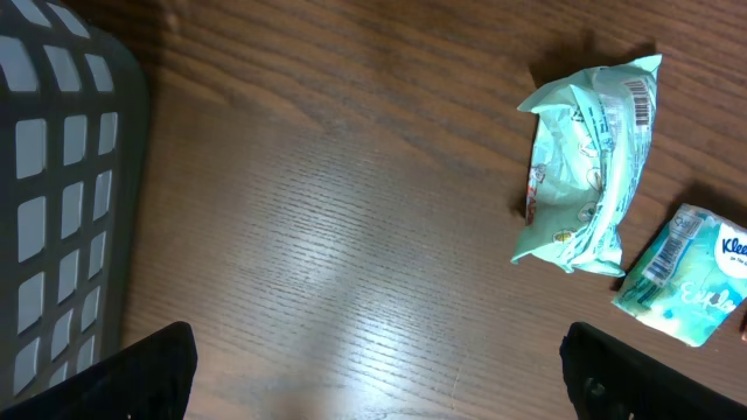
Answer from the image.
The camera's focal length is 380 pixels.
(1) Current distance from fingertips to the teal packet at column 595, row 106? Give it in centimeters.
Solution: 16.2
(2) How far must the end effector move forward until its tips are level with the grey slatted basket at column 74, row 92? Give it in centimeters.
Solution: 9.4
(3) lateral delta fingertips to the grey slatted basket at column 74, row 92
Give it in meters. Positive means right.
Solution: -0.127
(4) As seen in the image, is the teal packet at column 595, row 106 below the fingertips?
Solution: no
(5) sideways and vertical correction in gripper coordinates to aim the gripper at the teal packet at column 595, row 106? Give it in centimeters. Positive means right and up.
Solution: 10.7, 3.7
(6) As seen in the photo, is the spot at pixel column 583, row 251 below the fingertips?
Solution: no
